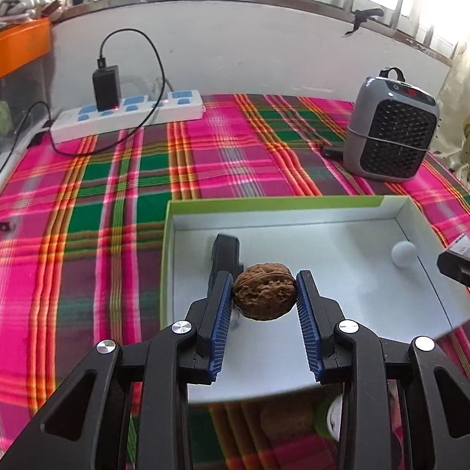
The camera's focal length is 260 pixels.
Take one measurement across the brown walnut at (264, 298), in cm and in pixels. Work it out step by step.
Physical span ≈ 2.7 cm
Edges: (263, 263), (265, 321)
Span in pixels = √((265 - 263)² + (321 - 263)²) = 58 px
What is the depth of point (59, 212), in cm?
20.4
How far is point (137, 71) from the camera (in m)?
0.418
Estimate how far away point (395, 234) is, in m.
0.248
